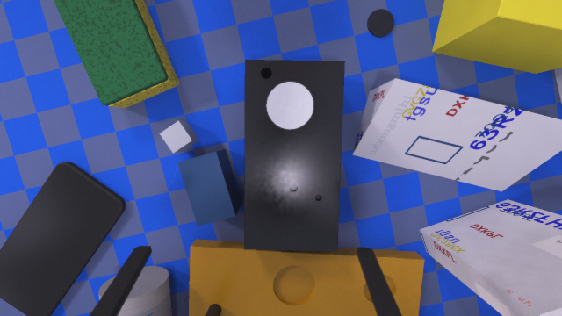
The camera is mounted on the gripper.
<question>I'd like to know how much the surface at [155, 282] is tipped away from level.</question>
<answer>90°</answer>
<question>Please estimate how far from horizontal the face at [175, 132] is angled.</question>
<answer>0°</answer>
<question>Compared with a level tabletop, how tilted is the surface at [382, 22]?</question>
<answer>0°</answer>
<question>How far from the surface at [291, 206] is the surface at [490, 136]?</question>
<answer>16.8 centimeters</answer>
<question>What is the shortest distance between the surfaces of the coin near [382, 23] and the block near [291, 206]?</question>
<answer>4.9 centimeters</answer>
